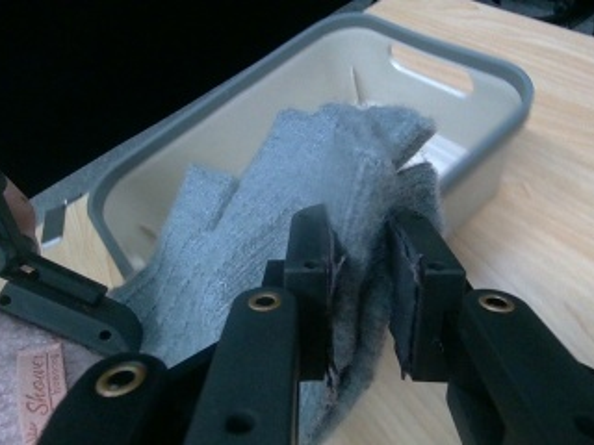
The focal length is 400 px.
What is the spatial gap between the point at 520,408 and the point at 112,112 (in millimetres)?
1469

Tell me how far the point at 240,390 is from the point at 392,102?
1.166 feet

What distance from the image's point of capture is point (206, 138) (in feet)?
1.088

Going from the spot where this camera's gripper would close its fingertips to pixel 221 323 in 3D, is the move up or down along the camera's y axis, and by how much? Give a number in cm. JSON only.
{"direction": "down", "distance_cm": 2.0}

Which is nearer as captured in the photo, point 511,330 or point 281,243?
point 511,330

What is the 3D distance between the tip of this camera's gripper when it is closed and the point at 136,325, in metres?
0.064

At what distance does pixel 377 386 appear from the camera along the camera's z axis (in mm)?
247

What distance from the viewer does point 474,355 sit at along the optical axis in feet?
0.201

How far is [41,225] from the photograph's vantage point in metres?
0.425

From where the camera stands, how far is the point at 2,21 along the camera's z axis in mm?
1067

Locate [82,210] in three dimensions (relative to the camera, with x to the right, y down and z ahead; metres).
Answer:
(-0.218, -0.012, 0.422)

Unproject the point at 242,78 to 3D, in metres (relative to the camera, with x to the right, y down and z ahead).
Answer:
(-0.043, -0.115, 0.324)

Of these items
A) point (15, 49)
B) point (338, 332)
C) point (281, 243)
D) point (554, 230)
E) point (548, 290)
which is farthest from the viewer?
point (15, 49)

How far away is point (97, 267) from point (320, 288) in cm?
34.9

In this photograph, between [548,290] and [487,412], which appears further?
[548,290]

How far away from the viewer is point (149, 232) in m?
0.335

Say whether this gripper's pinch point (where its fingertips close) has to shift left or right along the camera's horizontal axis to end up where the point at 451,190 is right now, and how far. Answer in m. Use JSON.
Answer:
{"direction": "right", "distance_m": 0.072}

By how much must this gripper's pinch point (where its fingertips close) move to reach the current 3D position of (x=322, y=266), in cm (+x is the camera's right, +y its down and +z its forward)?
(-1.0, 0.2, -3.7)

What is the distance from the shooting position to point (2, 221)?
4.64 inches

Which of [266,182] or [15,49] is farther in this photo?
[15,49]

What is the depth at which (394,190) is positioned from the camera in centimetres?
9.6

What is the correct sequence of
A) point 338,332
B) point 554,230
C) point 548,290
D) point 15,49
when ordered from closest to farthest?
1. point 338,332
2. point 548,290
3. point 554,230
4. point 15,49

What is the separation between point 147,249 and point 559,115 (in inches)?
14.06

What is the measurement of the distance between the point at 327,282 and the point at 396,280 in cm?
2.2

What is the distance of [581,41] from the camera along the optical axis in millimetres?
368

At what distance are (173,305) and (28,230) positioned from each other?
0.176 ft

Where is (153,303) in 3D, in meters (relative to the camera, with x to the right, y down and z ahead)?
(-0.044, 0.025, 0.128)
